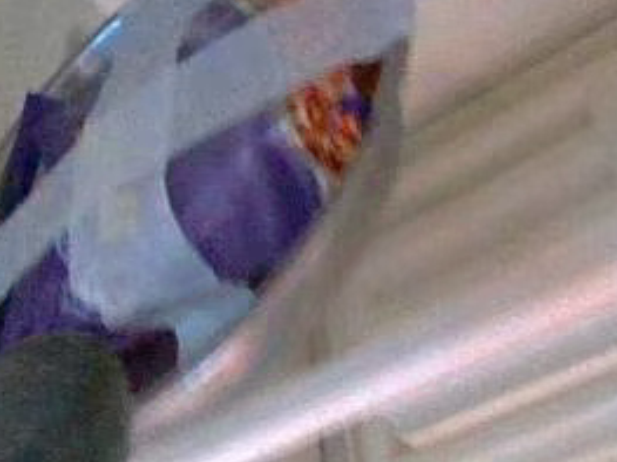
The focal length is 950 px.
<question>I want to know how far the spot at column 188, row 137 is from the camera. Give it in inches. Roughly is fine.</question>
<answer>8 inches</answer>
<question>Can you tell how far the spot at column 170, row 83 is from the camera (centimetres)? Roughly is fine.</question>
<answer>22 centimetres</answer>
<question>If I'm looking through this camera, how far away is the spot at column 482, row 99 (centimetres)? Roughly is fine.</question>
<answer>42 centimetres</answer>
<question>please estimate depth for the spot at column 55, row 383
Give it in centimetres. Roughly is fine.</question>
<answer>8 centimetres</answer>
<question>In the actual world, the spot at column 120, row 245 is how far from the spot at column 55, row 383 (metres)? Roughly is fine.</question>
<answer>0.11 metres</answer>
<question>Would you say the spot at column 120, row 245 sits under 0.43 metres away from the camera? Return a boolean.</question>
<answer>True</answer>
